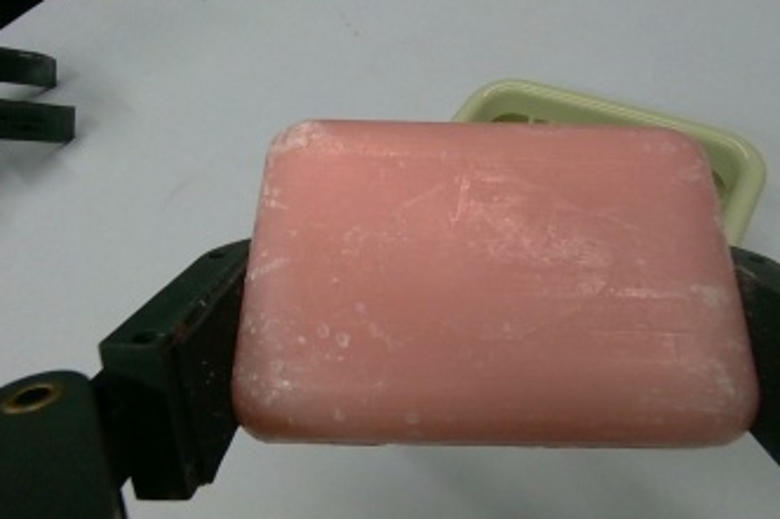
To push the soap dish at (508, 102) off the farther of the photo's left and right edges, which side of it do I poke, left or right?
right
Suppose the image is cut in two down the middle and only the left piece is saved. Is the part of the soap dish at (508, 102) in the saved piece?
no
